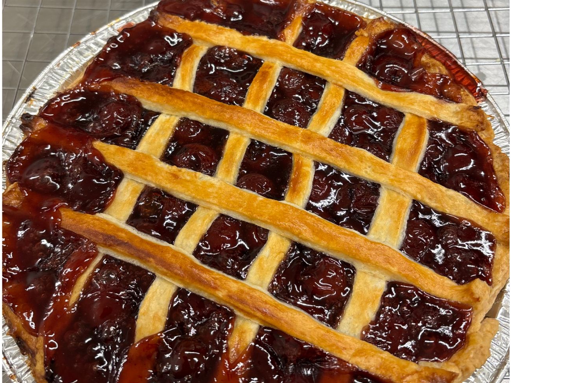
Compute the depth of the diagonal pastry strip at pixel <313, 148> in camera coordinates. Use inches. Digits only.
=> 12
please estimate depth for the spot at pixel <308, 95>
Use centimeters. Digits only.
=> 33
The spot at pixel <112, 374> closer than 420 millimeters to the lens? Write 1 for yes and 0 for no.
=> 1
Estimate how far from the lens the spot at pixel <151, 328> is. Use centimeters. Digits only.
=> 27
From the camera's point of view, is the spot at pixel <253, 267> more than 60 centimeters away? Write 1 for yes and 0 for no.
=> 0
